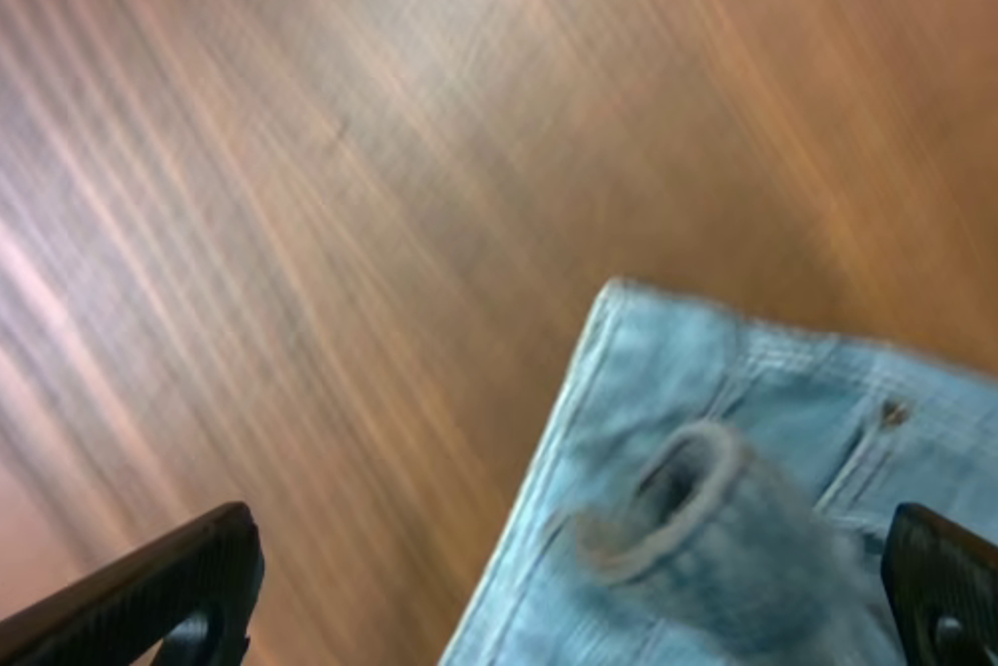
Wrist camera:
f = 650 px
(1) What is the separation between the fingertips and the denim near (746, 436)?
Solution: 11.8 centimetres.
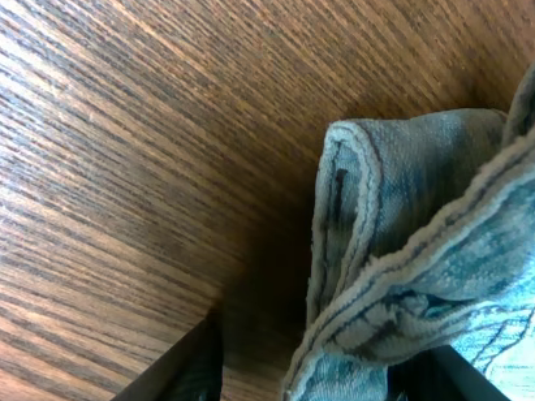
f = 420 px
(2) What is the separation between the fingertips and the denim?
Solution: 5.1 centimetres.
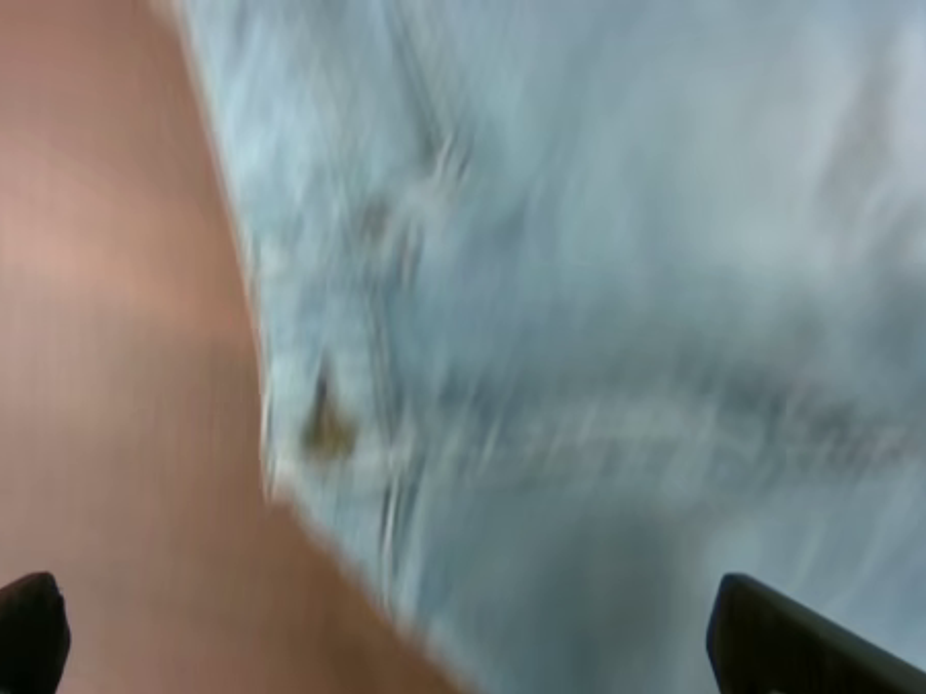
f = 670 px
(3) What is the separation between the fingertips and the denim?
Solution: 22.0 centimetres.
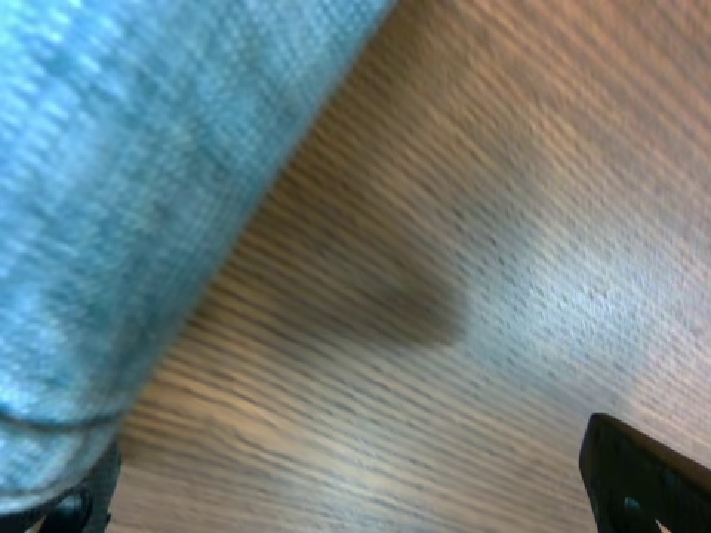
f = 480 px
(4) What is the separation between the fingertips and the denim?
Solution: 7.1 centimetres.
